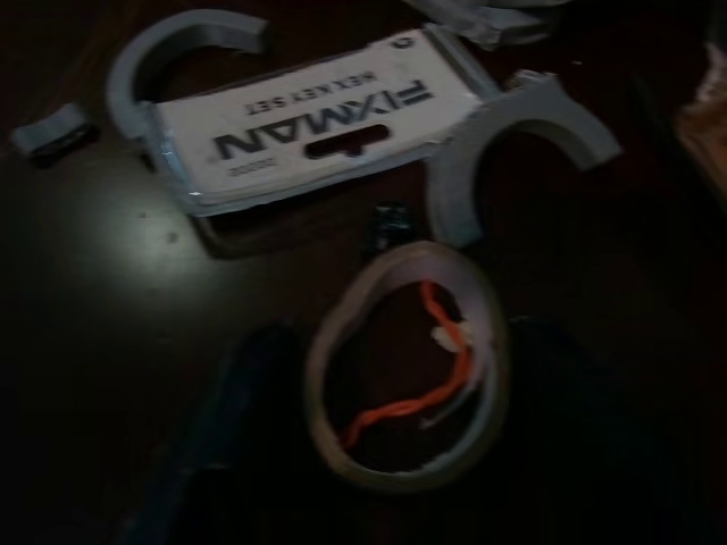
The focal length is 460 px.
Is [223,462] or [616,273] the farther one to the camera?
[616,273]

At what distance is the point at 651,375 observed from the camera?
0.101m

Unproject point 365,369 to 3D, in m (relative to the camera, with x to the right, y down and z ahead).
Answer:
(0.000, 0.023, 0.105)

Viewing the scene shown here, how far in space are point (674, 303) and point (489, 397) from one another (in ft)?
0.186

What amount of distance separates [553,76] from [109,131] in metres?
0.130

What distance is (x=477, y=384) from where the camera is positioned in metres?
0.093

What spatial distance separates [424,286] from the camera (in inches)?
4.42

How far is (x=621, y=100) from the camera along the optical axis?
14.1 cm

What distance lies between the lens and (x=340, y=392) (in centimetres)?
10.0

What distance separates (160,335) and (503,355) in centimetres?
7.7

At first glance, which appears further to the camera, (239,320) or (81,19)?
(81,19)

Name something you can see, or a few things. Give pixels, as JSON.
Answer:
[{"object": "tape ring", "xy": [403, 363]}]

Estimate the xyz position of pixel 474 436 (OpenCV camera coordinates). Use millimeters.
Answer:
(21, 32, 87)

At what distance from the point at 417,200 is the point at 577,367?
5.9 centimetres

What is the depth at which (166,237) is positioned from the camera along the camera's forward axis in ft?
0.393

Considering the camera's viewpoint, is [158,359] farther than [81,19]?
No

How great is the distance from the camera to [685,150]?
12.0 cm

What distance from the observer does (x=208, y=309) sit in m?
0.110
